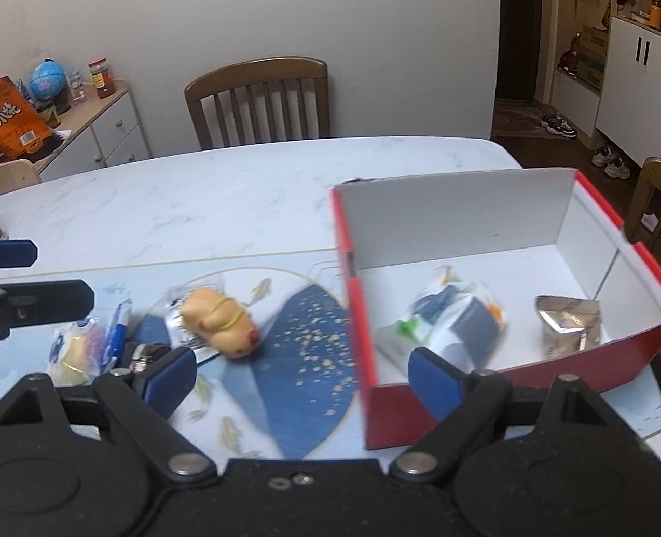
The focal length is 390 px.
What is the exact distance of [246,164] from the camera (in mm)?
612

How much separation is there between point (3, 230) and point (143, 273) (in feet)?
1.288

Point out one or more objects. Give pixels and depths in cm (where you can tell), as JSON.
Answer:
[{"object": "white-and-grey packet", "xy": [453, 323], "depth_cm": 29.8}, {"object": "yellow soft toy", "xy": [222, 328], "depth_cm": 32.1}, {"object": "blue mat", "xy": [298, 375], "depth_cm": 33.3}, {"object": "crumpled foil wrapper", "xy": [570, 323], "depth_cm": 28.5}, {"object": "table", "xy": [244, 206], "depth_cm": 52.7}, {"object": "red box", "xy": [556, 371]}]

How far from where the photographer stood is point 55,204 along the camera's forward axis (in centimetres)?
59.8

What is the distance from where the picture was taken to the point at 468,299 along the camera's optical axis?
0.311 m

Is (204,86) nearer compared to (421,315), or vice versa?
(421,315)

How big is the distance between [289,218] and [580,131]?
2.657 meters

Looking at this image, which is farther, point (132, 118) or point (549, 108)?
point (549, 108)

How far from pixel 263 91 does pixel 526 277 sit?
3.422 ft

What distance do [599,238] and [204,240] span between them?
0.466 meters

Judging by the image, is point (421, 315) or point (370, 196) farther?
point (370, 196)

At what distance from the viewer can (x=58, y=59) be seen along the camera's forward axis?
973 millimetres

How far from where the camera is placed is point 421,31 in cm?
104.0

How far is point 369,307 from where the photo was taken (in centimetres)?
38.0

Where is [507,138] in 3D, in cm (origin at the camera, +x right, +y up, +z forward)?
(117.3, 83.9, 224.5)

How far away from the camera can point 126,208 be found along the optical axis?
21.83 inches

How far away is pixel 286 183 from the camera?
561 millimetres

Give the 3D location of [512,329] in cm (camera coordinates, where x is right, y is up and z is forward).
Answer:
(17.9, -6.0, 34.6)
